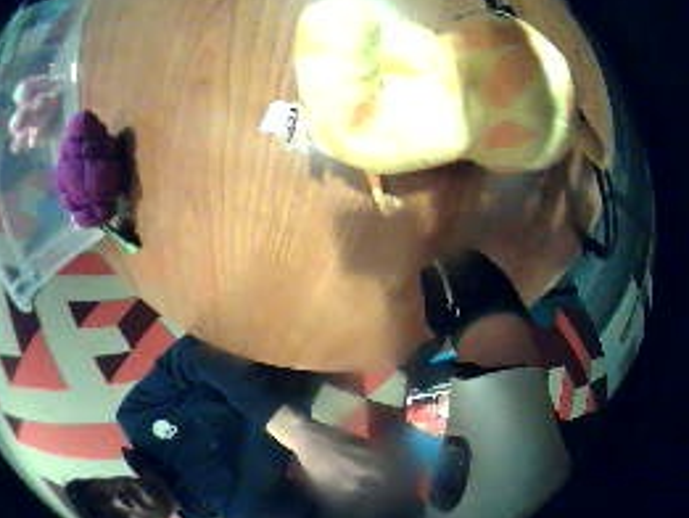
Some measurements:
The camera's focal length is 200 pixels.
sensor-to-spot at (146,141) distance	9 cm.
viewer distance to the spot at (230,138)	9 cm.
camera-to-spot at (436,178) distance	9 cm.
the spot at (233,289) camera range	16 cm.
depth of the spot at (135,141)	9 cm.
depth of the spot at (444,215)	10 cm.
